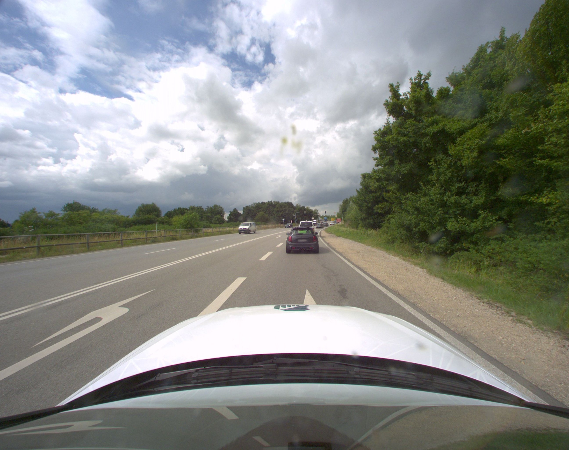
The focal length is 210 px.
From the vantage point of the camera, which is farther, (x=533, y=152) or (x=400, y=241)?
(x=400, y=241)

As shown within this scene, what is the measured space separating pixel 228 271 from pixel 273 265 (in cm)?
167

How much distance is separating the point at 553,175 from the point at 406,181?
609cm

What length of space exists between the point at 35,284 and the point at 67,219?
1739 inches

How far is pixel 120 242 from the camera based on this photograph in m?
18.0

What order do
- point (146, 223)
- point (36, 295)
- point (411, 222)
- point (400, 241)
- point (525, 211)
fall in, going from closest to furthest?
point (36, 295), point (525, 211), point (411, 222), point (400, 241), point (146, 223)

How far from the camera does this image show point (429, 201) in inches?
366

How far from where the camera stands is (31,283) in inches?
237

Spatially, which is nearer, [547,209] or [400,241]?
[547,209]

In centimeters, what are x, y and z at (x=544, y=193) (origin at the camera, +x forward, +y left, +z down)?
(597, -719, -82)

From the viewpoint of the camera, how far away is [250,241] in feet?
66.0

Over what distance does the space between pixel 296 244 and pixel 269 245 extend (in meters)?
5.37

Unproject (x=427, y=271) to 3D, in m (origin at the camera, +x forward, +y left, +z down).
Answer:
(7.44, -4.86, 1.64)

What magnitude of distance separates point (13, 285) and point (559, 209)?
48.0 feet

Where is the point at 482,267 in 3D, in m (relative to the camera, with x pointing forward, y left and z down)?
(7.35, -6.69, 1.49)

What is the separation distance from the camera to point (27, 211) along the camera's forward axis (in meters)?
30.6

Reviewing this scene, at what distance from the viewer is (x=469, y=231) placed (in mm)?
8431

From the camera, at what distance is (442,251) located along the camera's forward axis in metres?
9.31

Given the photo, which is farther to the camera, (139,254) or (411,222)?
(139,254)

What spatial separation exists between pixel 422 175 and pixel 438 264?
4507 mm

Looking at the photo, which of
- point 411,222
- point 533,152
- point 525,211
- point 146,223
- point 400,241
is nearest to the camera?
point 533,152

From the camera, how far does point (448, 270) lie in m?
7.09

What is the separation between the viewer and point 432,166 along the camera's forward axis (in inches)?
425
